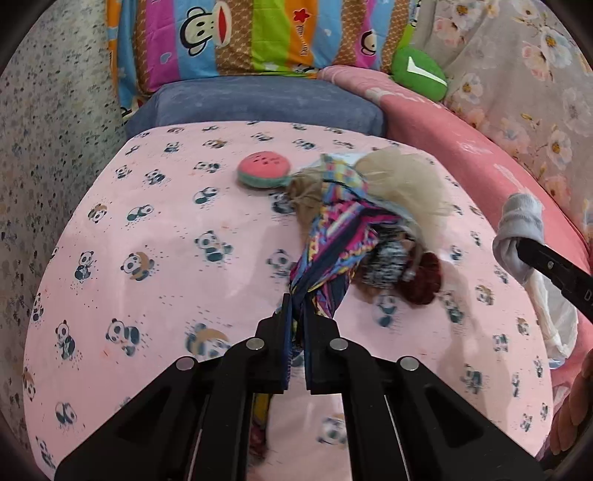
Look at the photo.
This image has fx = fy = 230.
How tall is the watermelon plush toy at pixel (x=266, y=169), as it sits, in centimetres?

Approximately 3.7 centimetres

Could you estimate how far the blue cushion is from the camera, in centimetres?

Approximately 53.4 centimetres

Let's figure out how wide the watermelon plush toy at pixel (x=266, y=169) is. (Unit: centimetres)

Approximately 5.8 centimetres

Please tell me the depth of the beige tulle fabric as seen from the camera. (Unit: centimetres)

Approximately 20.6 centimetres

